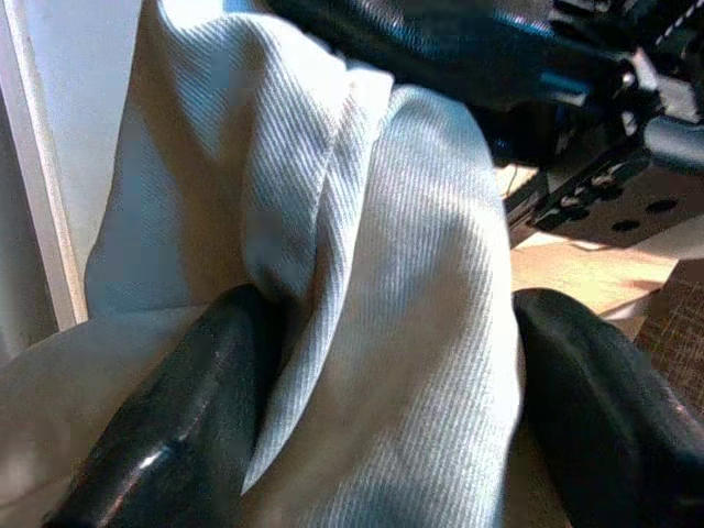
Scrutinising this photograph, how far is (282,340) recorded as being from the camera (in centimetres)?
8.9

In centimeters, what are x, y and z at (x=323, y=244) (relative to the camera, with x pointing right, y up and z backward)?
(-0.5, 0.3, -7.5)

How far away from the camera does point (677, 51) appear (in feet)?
0.282

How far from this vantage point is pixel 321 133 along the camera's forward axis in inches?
2.87

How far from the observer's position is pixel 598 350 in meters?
0.065

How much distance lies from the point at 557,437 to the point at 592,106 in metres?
0.064

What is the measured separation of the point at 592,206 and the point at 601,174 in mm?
10

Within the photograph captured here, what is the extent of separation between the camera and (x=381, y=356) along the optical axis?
0.074 meters

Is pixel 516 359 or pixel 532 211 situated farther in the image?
pixel 532 211

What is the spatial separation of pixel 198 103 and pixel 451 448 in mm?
71

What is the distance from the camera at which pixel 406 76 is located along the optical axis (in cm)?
8.3

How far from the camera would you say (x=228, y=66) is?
7.6cm

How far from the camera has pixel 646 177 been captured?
0.087m

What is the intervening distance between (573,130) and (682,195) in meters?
0.025

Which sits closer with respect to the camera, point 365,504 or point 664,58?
point 365,504

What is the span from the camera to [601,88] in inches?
3.42

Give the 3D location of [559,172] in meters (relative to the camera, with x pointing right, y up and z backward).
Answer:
(0.047, 0.021, -0.102)

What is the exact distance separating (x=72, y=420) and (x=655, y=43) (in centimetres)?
14.2

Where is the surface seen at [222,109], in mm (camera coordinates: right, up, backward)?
(-24, 27, -80)

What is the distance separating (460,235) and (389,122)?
0.080ft
